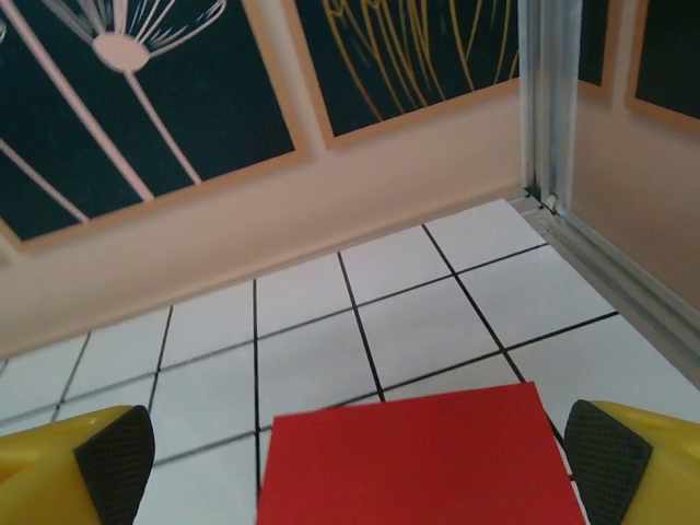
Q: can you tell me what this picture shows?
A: a gripper's view of a white tiled surface with a flat red item between its yellow and black fingers, and walls with dark plant-patterned panels behind.
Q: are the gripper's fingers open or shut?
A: open, spread wide apart
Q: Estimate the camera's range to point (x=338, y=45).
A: Approximately 41.0 cm.
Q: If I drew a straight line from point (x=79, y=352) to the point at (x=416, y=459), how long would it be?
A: Approximately 38.9 cm.
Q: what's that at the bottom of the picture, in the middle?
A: it's a plain red object with a flat, roughly rectangular face.
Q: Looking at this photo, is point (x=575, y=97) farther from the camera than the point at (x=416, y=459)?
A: Yes.
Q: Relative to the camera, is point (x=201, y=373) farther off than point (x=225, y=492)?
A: Yes.
